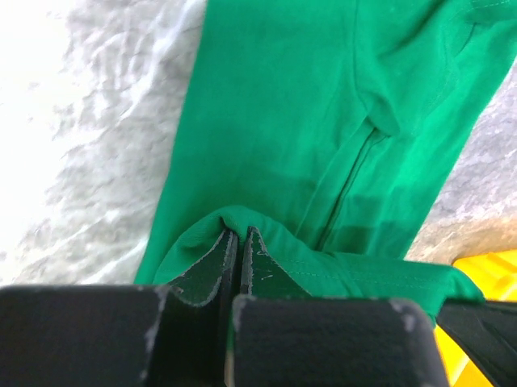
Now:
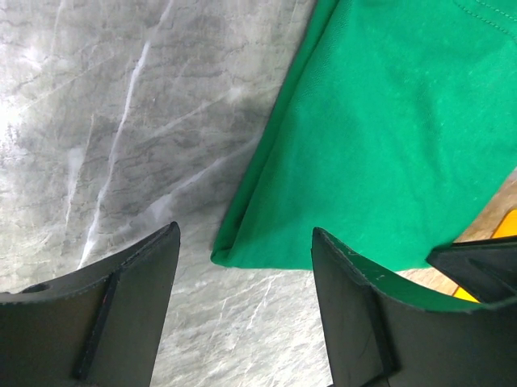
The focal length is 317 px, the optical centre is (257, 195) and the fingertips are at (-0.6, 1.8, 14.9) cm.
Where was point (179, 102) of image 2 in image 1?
[61, 229]
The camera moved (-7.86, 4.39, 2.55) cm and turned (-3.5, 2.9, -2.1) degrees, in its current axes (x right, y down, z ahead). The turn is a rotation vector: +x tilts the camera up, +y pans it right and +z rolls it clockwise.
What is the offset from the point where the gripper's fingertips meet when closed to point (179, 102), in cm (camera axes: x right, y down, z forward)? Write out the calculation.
Same point in image 1: (61, 229)
Lens distortion: small
With the camera's turn undone = (61, 229) rotated by (3.5, -2.9, 2.1) degrees = (38, 203)
Disparity in x = 38 - 179 = -141 px
Pixels from centre = 38 - 257 = -219 px
Depth = (focal length * move right - pixels from centre * move ahead) / disparity = (317 * (-7.86) - (-219) * 2.55) / (-141) = (-2491.62 - (-558.45)) / (-141) = -1933.17 / (-141) = 13.7 cm
Right of the camera = (x - centre x) * depth / focal length = (179 - 257) * 13.7 / 317 = -3.4 cm
Down from the camera = (y - centre y) * depth / focal length = (102 - 195) * 13.7 / 317 = -4.0 cm
Offset = (right, down, depth) - fingertips = (-3.4, -4.0, 13.7) - (-0.6, 1.8, 14.9) = (-2.8, -5.8, -1.2) cm
Between the fingers? no
